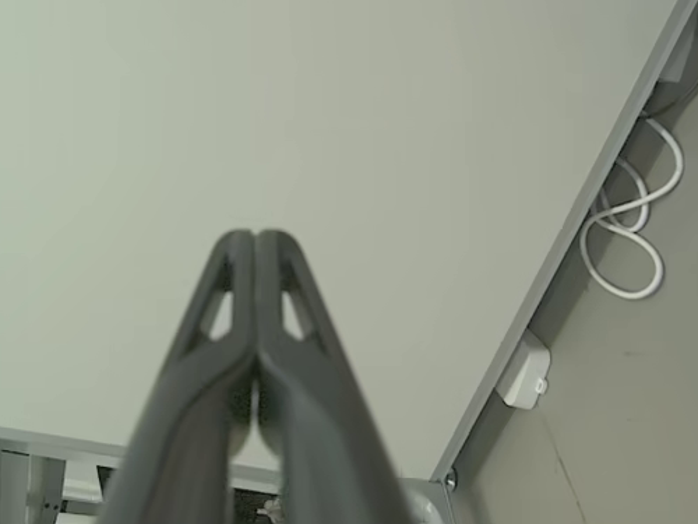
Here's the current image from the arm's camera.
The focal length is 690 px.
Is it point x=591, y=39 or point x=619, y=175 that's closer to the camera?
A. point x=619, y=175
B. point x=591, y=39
B. point x=591, y=39
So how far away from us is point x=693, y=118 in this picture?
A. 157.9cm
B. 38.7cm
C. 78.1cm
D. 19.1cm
C. 78.1cm
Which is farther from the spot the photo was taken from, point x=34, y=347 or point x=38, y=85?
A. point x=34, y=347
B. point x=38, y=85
A. point x=34, y=347
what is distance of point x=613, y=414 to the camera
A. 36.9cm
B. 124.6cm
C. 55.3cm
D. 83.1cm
D. 83.1cm
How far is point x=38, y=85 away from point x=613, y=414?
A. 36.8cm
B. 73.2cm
B. 73.2cm
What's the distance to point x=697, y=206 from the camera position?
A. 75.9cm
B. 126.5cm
A. 75.9cm
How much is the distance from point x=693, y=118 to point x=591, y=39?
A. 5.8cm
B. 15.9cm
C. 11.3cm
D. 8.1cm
B. 15.9cm
